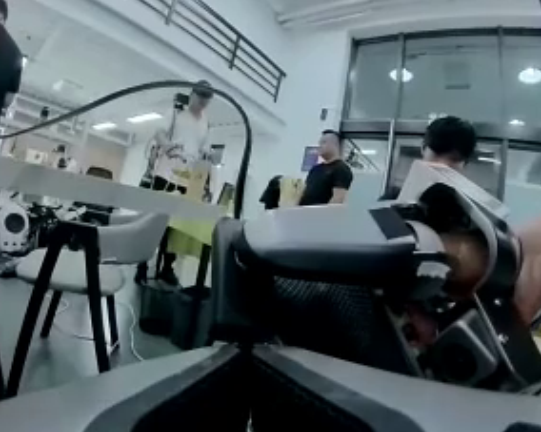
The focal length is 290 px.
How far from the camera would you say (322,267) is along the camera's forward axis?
4.44 inches

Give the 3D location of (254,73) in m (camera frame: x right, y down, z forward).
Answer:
(-0.240, -2.388, 4.497)

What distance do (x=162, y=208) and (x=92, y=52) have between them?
12.863 ft

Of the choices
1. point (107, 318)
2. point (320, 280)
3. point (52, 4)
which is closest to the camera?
point (320, 280)

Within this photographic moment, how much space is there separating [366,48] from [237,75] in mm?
2346

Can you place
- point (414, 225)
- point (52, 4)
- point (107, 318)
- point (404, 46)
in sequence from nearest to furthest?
point (414, 225), point (107, 318), point (52, 4), point (404, 46)

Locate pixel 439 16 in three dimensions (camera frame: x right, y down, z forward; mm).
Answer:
(2610, -2984, 3551)

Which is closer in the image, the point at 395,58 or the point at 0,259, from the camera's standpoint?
the point at 0,259

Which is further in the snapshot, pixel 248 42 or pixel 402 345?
pixel 248 42

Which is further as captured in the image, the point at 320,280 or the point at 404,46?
the point at 404,46

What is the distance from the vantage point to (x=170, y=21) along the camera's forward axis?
10.146 ft

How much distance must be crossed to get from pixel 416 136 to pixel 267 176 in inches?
97.06

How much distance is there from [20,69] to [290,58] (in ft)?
15.80

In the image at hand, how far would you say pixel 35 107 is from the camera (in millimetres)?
2298

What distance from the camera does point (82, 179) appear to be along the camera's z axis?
0.445 ft

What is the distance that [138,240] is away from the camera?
85.7 cm

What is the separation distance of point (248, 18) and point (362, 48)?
6.670ft

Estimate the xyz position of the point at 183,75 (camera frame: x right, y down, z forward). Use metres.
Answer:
(-1.089, -1.821, 3.361)

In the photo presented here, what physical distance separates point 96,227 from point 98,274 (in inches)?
5.61

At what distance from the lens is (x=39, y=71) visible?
9.808 ft

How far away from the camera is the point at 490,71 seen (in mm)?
3466

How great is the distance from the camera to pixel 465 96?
365.3 centimetres

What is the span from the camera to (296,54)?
16.238ft
